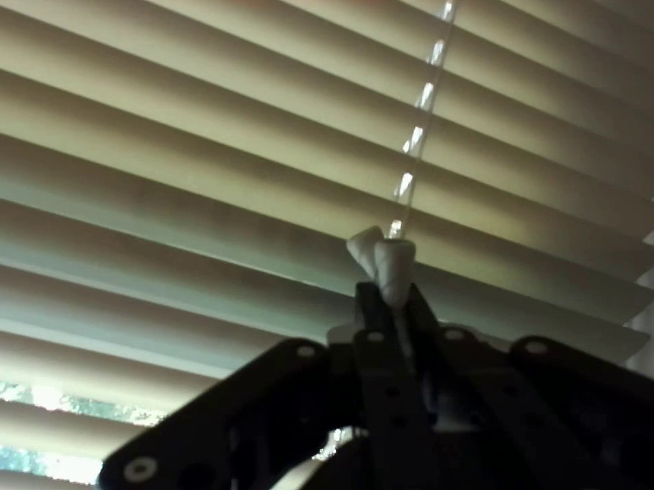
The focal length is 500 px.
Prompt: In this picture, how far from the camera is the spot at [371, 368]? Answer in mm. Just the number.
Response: 109

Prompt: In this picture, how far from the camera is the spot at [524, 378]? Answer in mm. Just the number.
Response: 106

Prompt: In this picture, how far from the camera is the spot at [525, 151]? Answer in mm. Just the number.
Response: 227

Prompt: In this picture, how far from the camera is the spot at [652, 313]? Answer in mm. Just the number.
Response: 236

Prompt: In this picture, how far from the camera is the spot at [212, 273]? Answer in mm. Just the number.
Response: 178

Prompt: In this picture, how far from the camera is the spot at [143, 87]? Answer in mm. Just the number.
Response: 180

